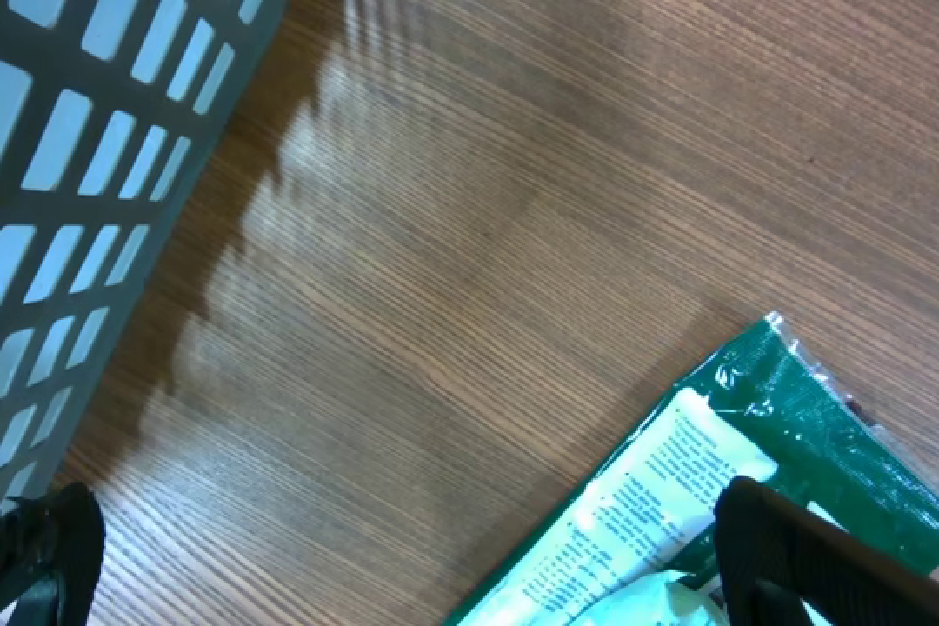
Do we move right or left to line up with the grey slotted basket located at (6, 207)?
Confirmed: left.
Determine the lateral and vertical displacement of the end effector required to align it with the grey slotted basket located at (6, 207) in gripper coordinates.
It's 10.7 cm left and 3.3 cm up.
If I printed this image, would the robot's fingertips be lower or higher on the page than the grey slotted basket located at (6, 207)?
The robot's fingertips are lower in the image.
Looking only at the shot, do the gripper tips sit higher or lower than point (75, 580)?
The gripper tips are higher in the shot.
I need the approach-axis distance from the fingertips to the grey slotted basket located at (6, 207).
That'd be 7.1 cm.
